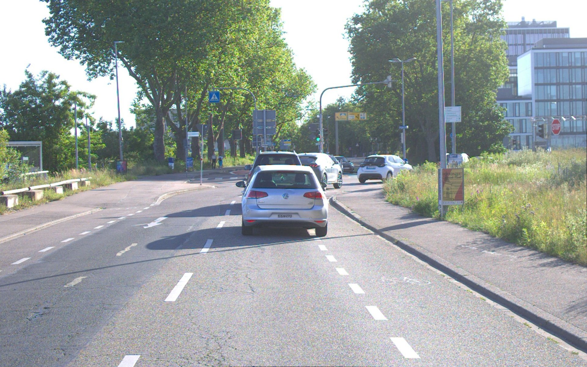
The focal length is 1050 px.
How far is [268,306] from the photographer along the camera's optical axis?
11.4 meters

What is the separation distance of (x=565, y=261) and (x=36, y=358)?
31.7ft

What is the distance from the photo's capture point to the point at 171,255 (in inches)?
693

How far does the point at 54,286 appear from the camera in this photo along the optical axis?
13645 mm

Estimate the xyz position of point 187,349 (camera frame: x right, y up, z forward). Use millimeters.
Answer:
(-866, -1401, 8701)

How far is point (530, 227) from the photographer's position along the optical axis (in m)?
18.5

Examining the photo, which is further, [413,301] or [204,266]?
[204,266]

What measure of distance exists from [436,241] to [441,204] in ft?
22.5

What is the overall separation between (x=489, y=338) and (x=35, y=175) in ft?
127

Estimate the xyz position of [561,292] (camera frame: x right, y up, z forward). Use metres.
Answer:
(3.17, -1.31, 12.29)

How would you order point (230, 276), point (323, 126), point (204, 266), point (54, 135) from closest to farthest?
point (230, 276) < point (204, 266) < point (54, 135) < point (323, 126)

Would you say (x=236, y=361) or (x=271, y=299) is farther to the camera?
(x=271, y=299)

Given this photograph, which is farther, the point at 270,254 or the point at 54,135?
the point at 54,135

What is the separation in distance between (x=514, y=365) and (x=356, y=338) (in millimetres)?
1619

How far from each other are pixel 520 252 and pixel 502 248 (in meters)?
0.73

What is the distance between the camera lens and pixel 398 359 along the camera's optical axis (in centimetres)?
841

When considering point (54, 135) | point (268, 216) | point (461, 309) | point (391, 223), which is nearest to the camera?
point (461, 309)

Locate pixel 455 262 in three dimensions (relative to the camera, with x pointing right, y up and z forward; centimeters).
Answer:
(253, -127, 1619)

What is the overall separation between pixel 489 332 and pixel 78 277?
6848 mm

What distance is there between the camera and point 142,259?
56.0 feet

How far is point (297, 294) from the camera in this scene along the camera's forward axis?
12.4 metres

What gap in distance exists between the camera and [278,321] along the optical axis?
10.3m

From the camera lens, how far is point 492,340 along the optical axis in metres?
9.32
